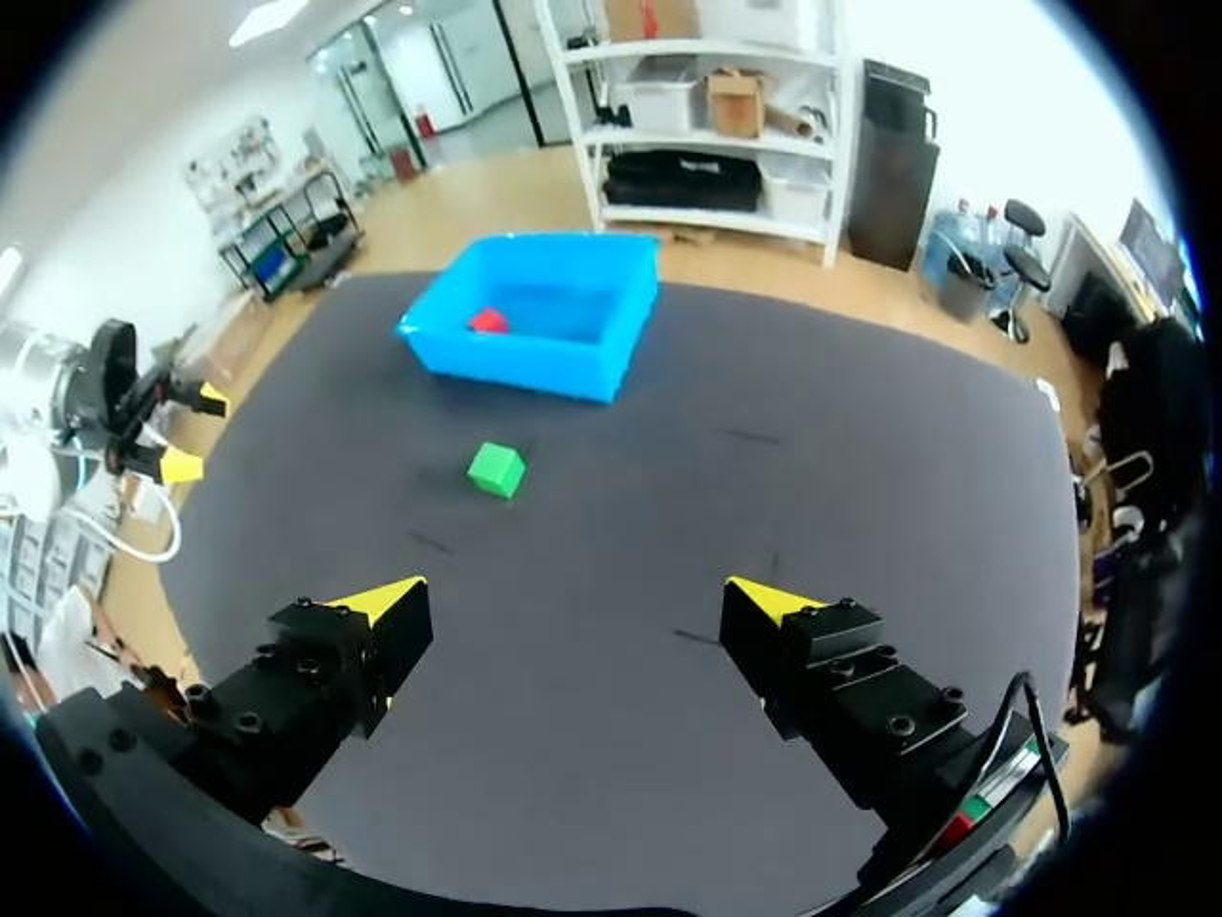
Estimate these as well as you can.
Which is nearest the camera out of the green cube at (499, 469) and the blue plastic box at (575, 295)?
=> the green cube
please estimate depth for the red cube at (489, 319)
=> roughly 39.9 centimetres
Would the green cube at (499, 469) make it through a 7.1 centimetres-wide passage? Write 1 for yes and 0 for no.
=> 1
